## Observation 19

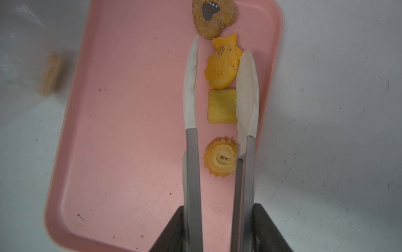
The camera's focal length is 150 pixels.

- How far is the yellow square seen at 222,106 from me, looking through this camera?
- about 159 millimeters
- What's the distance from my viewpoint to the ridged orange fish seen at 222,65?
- about 161 millimeters
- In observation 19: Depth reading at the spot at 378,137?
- about 156 millimeters
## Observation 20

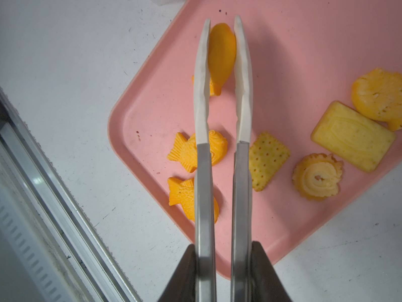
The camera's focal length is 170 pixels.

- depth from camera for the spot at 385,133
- about 127 millimeters
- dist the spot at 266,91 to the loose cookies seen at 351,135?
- about 79 millimeters
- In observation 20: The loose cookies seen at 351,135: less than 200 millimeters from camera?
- yes
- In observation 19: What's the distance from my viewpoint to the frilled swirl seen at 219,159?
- about 160 millimeters
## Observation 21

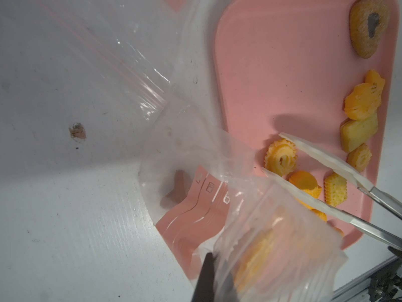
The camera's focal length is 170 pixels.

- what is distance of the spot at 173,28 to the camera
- about 135 millimeters
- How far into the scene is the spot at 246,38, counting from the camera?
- about 154 millimeters
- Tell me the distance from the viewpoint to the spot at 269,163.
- about 185 millimeters
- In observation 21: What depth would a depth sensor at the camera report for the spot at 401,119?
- about 257 millimeters
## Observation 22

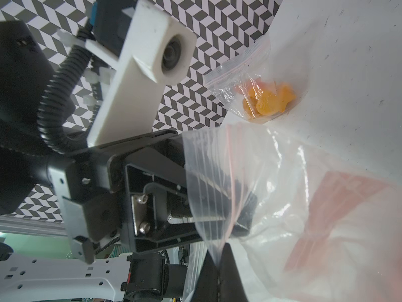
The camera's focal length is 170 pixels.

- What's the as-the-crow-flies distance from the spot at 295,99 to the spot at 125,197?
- about 282 millimeters
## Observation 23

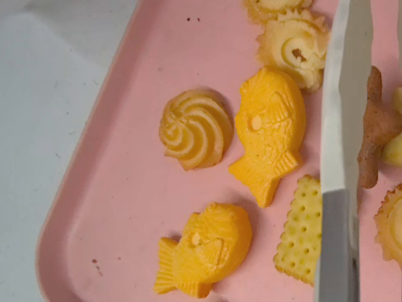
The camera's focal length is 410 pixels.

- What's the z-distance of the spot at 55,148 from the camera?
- about 303 millimeters
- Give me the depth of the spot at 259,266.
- about 212 millimeters
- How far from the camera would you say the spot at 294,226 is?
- about 198 millimeters
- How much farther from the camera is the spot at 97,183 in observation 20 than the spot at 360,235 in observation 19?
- 70 millimeters
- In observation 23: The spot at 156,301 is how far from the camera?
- about 242 millimeters
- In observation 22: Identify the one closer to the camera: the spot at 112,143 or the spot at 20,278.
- the spot at 112,143
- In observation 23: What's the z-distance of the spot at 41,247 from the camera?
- about 287 millimeters
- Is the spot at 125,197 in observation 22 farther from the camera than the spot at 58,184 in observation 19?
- no
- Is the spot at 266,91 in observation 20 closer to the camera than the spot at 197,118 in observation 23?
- yes
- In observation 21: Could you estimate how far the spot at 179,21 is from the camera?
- about 136 millimeters
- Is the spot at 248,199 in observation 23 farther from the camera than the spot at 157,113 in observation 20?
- yes
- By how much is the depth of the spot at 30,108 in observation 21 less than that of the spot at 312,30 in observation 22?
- 176 millimeters
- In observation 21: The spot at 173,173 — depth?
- about 159 millimeters
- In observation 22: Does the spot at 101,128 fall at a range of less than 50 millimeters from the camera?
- no
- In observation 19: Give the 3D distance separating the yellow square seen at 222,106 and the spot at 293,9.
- about 146 millimeters
